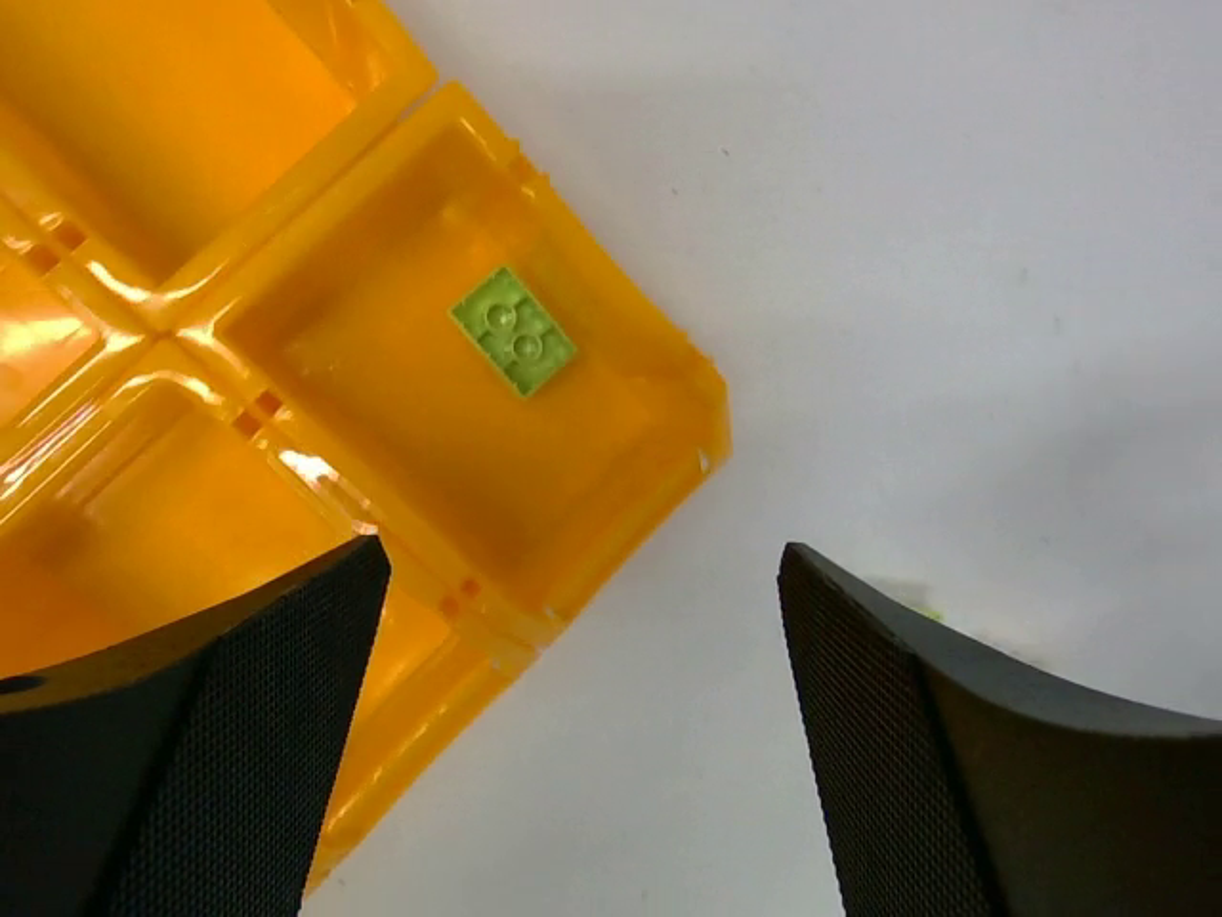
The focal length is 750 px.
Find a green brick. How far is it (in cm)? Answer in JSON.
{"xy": [503, 319], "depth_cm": 30.8}
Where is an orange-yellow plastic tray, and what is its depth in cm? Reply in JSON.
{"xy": [308, 316], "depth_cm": 29.9}
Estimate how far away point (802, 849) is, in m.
0.405
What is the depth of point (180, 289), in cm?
22.2
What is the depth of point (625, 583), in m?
0.359
